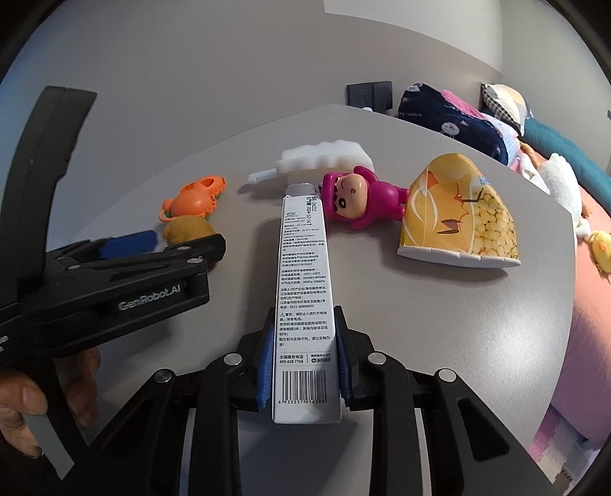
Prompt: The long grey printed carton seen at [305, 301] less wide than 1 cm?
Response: No.

